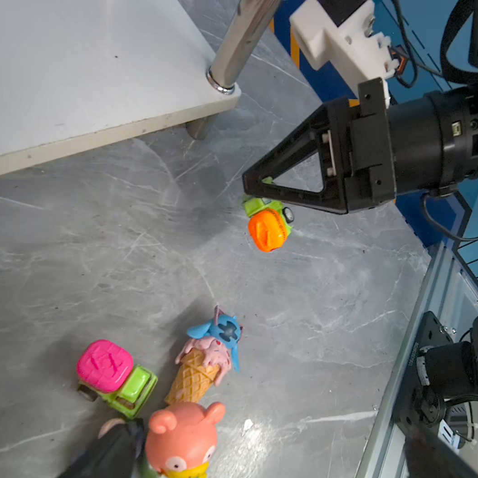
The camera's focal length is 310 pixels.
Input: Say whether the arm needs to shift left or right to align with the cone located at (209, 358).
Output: left
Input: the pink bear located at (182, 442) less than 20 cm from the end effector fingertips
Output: yes
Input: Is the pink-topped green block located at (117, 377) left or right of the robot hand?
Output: left
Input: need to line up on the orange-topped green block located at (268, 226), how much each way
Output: right: 0.1 cm; up: 0.9 cm
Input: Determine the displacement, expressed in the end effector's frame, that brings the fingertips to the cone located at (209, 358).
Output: left: 4.2 cm; down: 6.8 cm; forward: 10.9 cm
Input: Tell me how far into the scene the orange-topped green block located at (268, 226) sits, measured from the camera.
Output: about 23.5 cm
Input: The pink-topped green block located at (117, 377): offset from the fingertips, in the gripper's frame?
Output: left: 9.2 cm; down: 5.3 cm; forward: 7.9 cm
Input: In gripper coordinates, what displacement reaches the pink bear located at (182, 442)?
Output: left: 4.8 cm; down: 7.3 cm; forward: 5.2 cm
